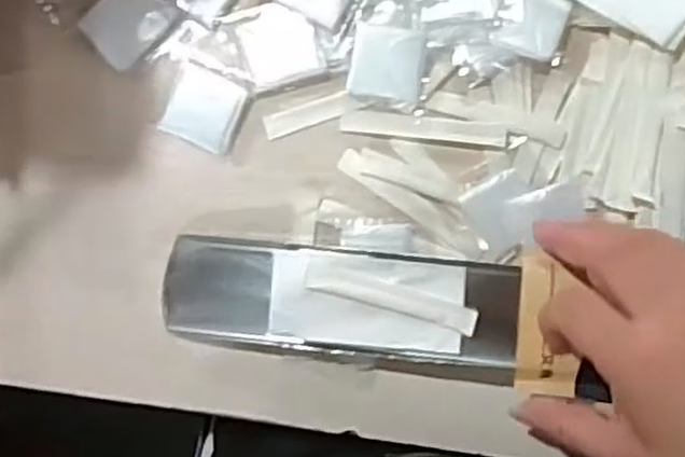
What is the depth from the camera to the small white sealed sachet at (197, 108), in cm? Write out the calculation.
Opposite edges: (170, 95), (240, 123)
Actual span across the line of sight ≈ 4.2 cm
Apparent span = √((240 − 170)² + (123 − 95)²) = 75 px
Focal length ≈ 750 px
Distance from the camera = focal length × actual span ÷ apparent span = 750 × 4.2 ÷ 75 = 42.0 cm
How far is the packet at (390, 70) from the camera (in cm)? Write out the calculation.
Opposite edges: (390, 26), (380, 104)
Actual span across the line of sight ≈ 4.3 cm
Apparent span = √((390 − 380)² + (104 − 26)²) = 79 px
Distance from the camera = focal length × actual span ÷ apparent span = 750 × 4.3 ÷ 79 = 40.8 cm
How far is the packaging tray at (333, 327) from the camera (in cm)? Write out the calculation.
Opposite edges: (161, 296), (531, 324)
Actual span across the line of sight ≈ 19.4 cm
Apparent span = √((531 − 161)² + (324 − 296)²) = 371 px
Distance from the camera = focal length × actual span ÷ apparent span = 750 × 19.4 ÷ 371 = 39.2 cm
